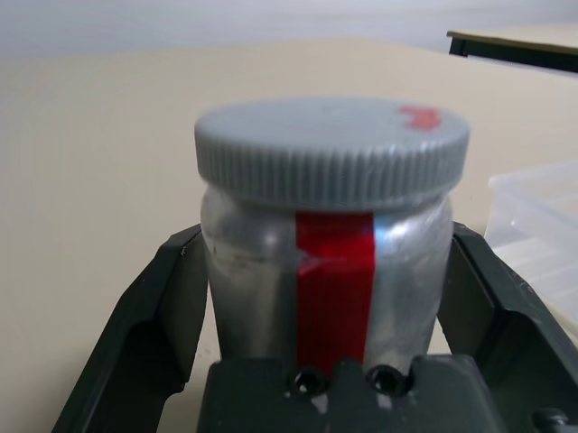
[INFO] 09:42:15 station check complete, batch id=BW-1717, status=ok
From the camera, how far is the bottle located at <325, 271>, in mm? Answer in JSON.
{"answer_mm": 67}
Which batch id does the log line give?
The batch id is BW-1717.
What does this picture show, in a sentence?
It shows a close view of a lidded container with a red stripe between black gripper fingers, over a beige surface.
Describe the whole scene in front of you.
A clear container with a grey ridged screw lid stands between the black fingers of my gripper, with a red stripe running down its front. It is on a plain beige surface. A translucent plastic box is partly in view on the right, and a dark-edged object sits in the upper right corner.
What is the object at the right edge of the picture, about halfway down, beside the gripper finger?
It looks like a translucent plastic box or tray.
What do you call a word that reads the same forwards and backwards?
A palindrome
